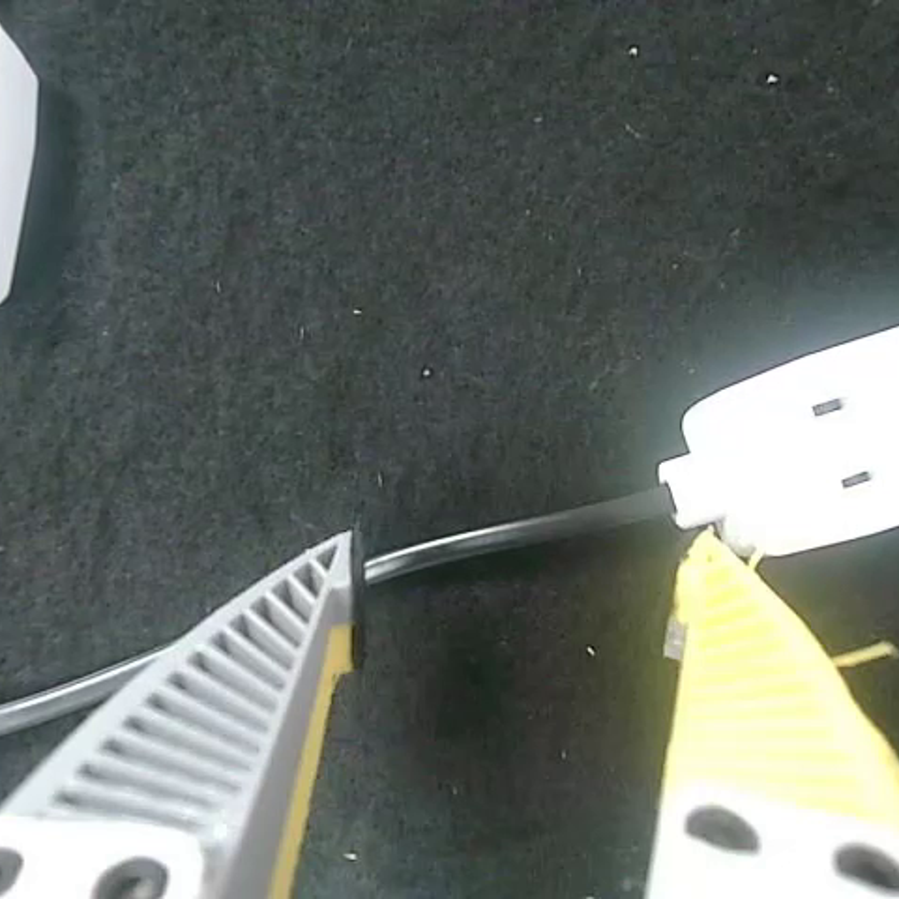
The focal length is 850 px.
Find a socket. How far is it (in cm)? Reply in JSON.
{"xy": [860, 437], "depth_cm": 13.5}
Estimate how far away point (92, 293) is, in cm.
16.3
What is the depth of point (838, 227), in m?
0.165
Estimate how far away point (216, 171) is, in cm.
16.8
